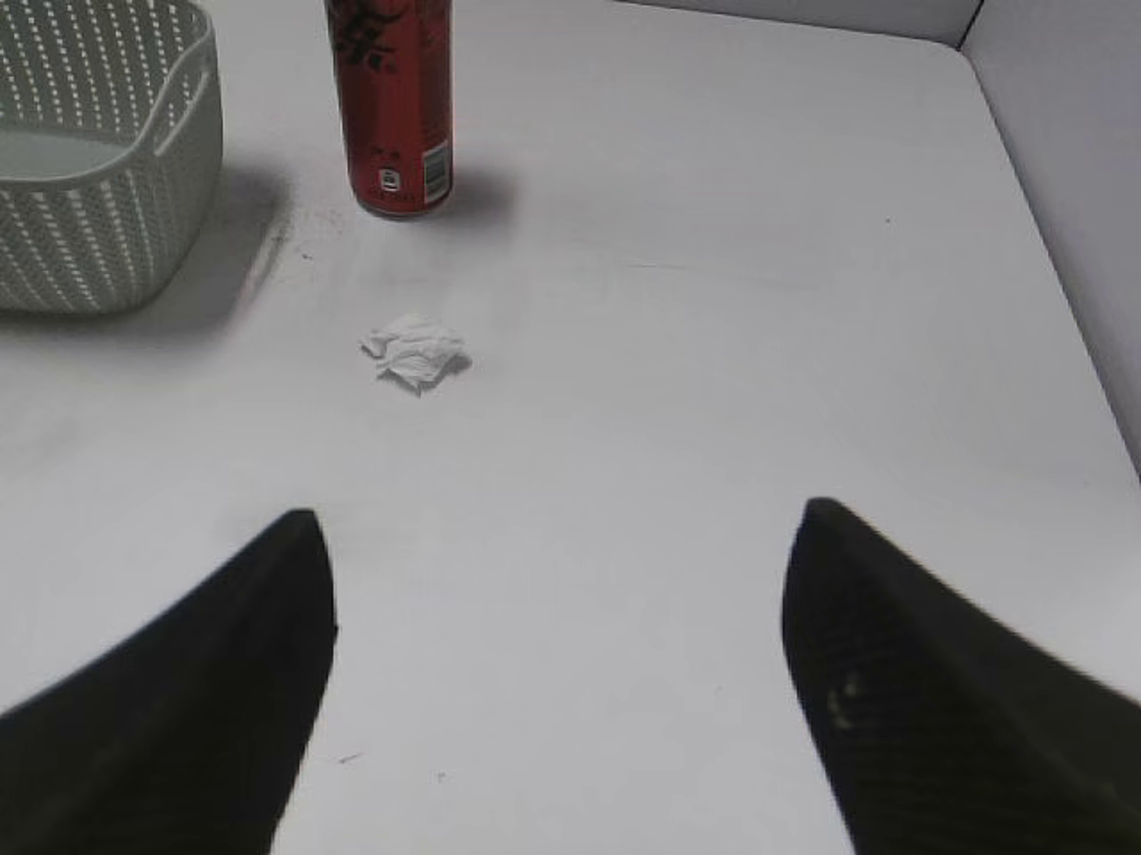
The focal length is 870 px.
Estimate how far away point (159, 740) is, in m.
0.071
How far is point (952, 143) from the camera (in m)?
0.553
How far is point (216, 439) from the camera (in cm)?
36.1
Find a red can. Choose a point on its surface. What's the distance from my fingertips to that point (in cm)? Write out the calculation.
Where the fingertips would meet: pixel (565, 578), depth ~ 12.1 cm
Red can: pixel (389, 107), depth ~ 41.3 cm
Ahead = object depth - fingertip depth = 41.3 - 12.1 = 29.2 cm
Right of the fingertips ~ -8.6 cm
Down from the fingertips ~ -16.1 cm
Total distance = sqrt(ahead**2 + right**2 + down**2) = sqrt(29.2**2 + (-8.6)**2 + (-16.1)**2) = 34.4 cm
